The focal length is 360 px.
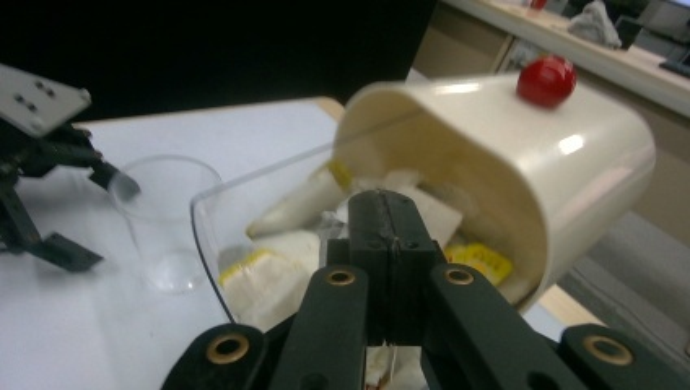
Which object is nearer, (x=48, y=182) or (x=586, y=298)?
(x=48, y=182)

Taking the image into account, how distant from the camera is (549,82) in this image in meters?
0.166

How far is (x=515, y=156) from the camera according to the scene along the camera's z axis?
0.126m

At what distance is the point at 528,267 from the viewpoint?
17.7 cm

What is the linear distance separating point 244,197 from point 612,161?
175mm

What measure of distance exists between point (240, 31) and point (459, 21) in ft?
3.256

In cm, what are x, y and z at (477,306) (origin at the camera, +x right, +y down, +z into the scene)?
(2.3, 2.0, 6.2)

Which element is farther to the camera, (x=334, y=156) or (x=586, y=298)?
(x=586, y=298)

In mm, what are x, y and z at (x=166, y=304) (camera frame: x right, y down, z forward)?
(-138, 86, 273)

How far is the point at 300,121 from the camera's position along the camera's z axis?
0.528 meters

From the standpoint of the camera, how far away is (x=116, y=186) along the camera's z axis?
231 millimetres

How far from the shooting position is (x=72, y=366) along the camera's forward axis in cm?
22.8

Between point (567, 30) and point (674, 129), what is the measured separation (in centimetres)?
52.0

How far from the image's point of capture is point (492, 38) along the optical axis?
143.4 cm

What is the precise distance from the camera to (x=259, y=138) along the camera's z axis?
1.543 feet

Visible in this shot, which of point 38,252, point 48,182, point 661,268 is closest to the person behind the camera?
point 38,252

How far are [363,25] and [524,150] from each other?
131.4 cm
